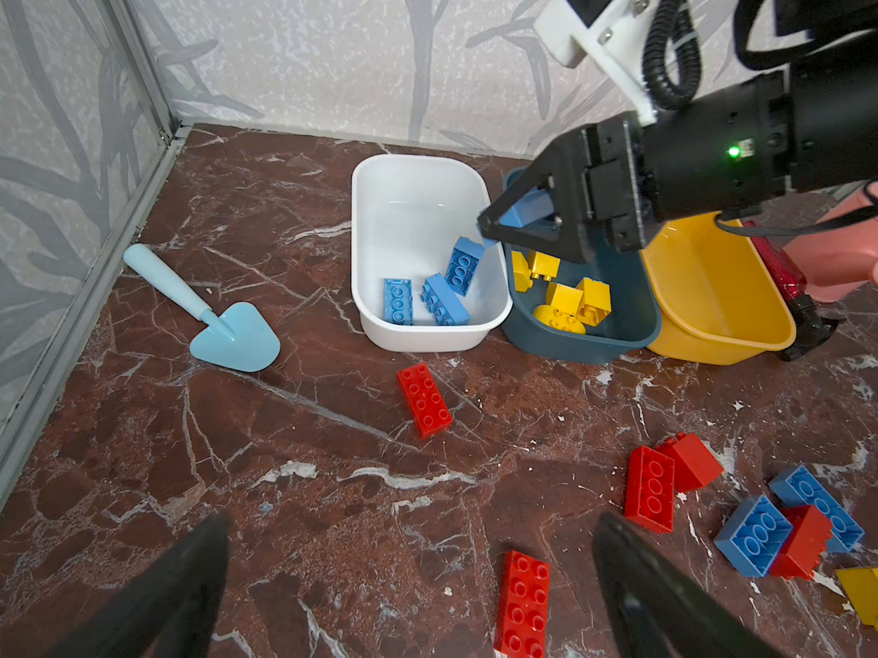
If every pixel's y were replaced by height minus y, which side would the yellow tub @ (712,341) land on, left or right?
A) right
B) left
A) right
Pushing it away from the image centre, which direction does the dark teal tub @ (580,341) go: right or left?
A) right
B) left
A) right
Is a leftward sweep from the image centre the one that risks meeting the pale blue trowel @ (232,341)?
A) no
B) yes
B) yes
